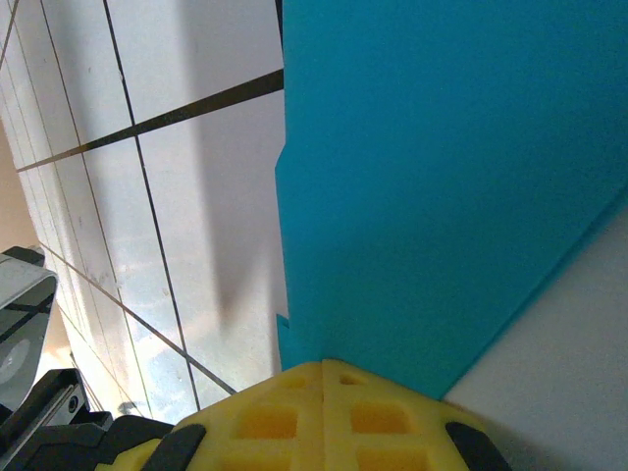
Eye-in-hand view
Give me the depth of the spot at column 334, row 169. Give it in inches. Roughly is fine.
3

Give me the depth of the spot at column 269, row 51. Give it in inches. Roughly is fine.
3

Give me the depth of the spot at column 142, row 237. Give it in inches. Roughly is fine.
7

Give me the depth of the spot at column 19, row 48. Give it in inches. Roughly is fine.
11

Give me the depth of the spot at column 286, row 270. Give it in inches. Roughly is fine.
4

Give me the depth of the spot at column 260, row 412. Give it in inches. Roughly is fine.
3

